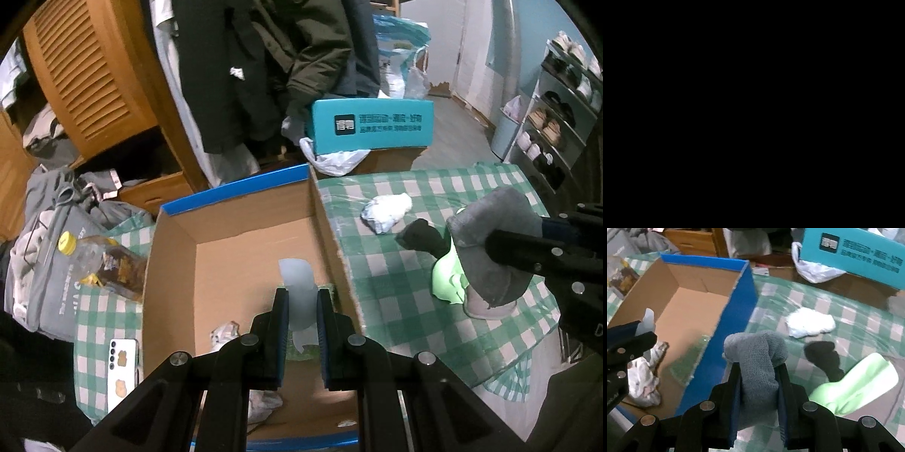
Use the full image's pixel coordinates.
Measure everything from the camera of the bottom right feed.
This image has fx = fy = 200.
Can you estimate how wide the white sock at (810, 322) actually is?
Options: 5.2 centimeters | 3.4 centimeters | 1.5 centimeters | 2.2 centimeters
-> 5.2 centimeters
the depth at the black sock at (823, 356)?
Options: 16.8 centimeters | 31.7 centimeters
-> 31.7 centimeters
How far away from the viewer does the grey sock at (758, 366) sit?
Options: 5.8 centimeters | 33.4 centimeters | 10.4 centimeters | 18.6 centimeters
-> 10.4 centimeters
